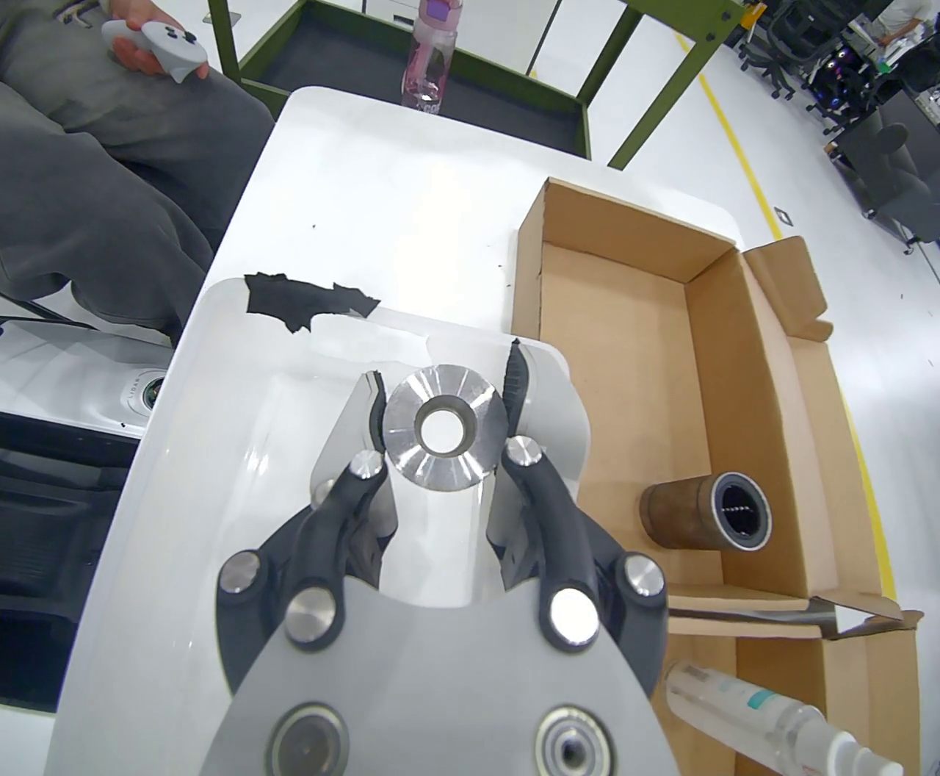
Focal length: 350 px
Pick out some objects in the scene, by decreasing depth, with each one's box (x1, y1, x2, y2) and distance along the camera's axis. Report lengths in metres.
green metal cart: [209, 0, 743, 170], 0.688 m
pink water bottle: [402, 0, 463, 114], 0.549 m
cardboard box: [513, 180, 919, 776], 0.355 m
brown metal cylinder: [640, 473, 772, 551], 0.241 m
white plastic tray: [47, 279, 513, 776], 0.240 m

